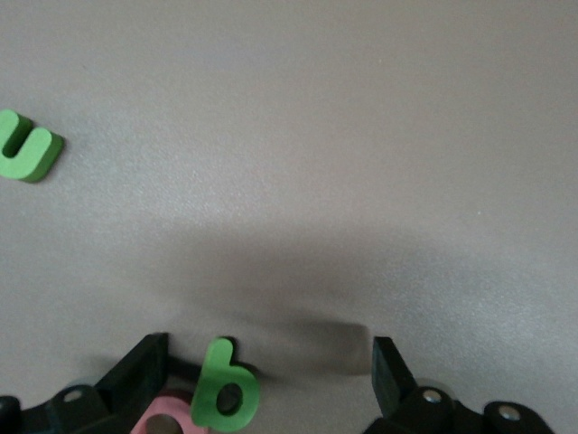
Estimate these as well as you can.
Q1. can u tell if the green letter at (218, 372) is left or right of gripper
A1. left

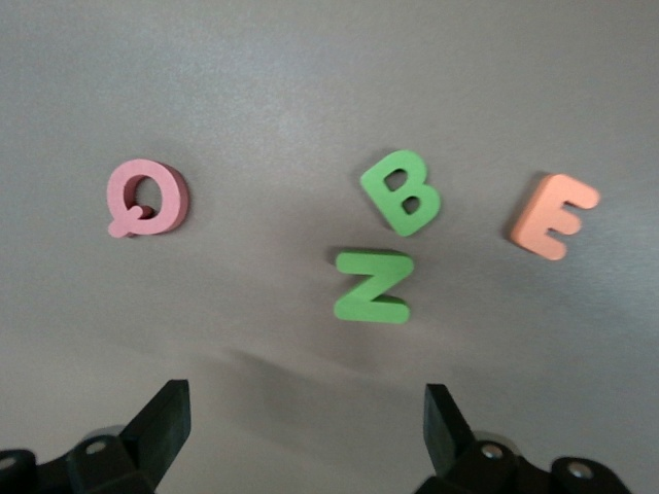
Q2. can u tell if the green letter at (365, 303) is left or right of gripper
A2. right

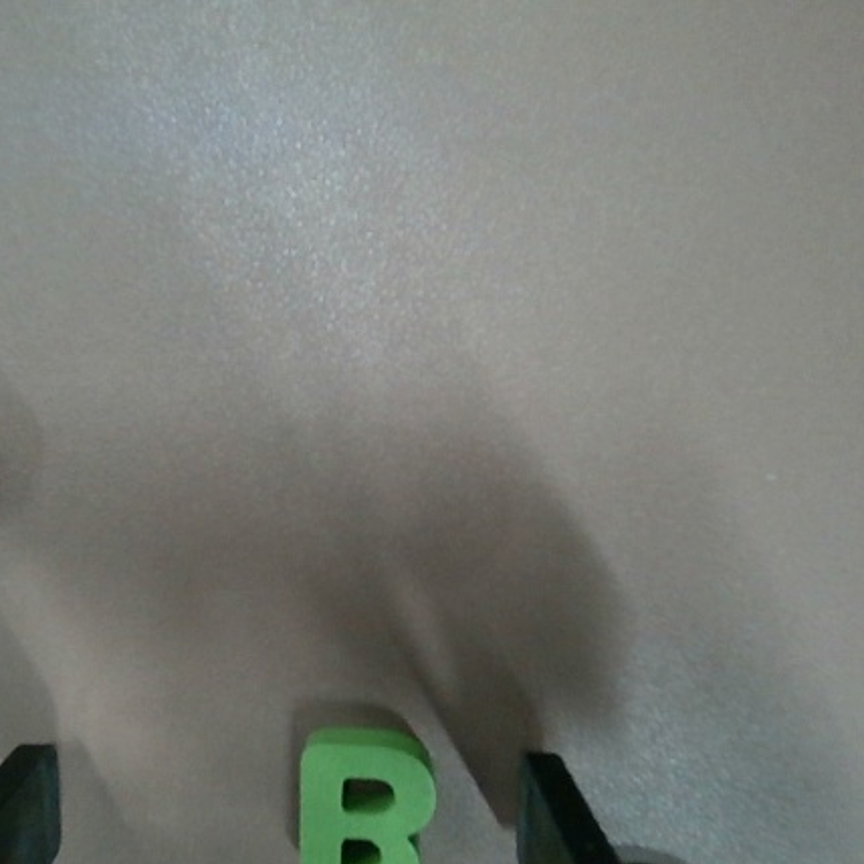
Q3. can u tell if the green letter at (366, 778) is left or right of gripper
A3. right

